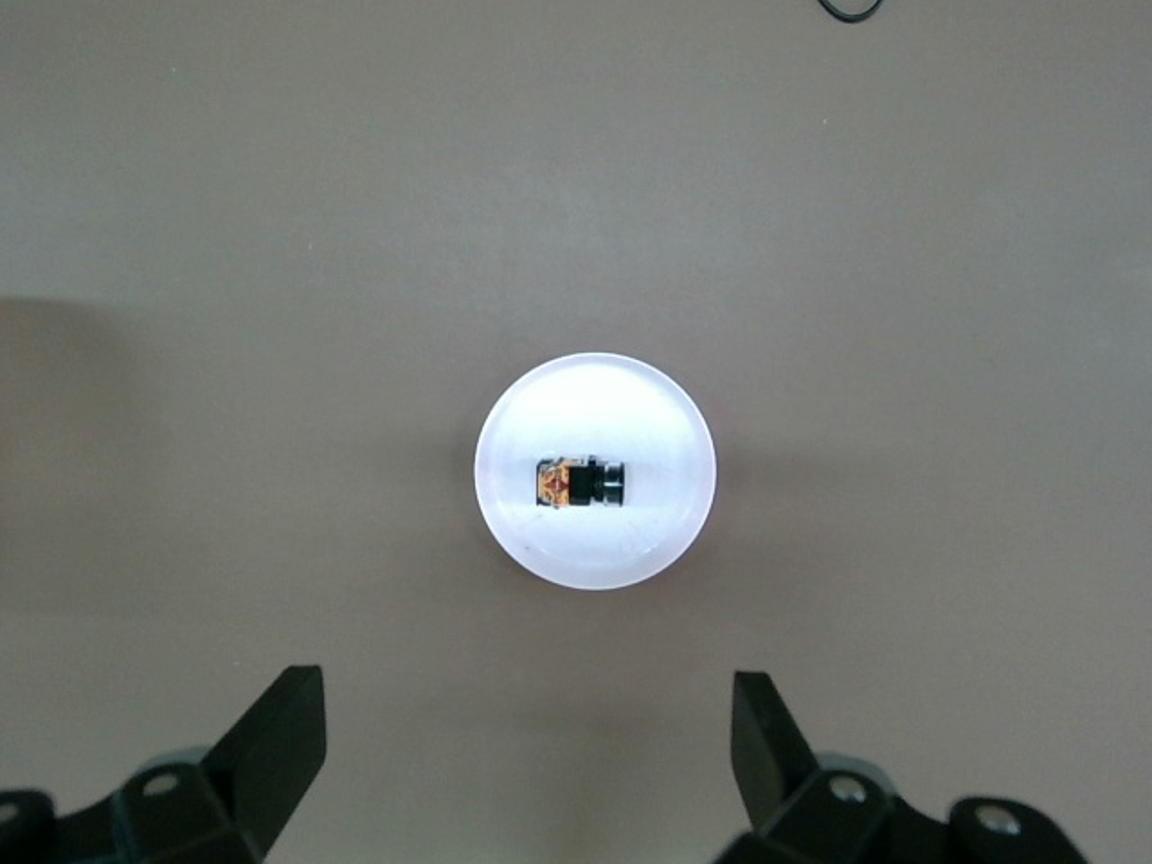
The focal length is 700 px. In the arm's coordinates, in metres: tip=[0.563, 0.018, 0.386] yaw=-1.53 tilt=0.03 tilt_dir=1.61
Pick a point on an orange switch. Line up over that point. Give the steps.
Orange switch: at (578, 483)
Where the gripper would land: (578, 455)
Offset right in the picture ≈ 0.000 m
Offset up in the picture ≈ -0.018 m
Picture right, in the arm's axes = (cos(yaw), sin(yaw)) = (cos(-1.53), sin(-1.53)) = (0.041, -0.999)
Picture up, in the arm's axes = (-sin(yaw), cos(yaw)) = (0.999, 0.041)
Move = offset right * picture right + offset up * picture up = 0.000 * (0.041, -0.999) + (-0.018) * (0.999, 0.041) = (-0.018, -0.001) m
New position = tip + move = (0.563, 0.018) + (-0.018, -0.001) = (0.545, 0.017) m
Distance to move = sqrt((-0.018)^2 + (-0.001)^2) = 0.018 m
Lined up to begin with (within 0.02 m)? 0.018 < 0.02, so yes
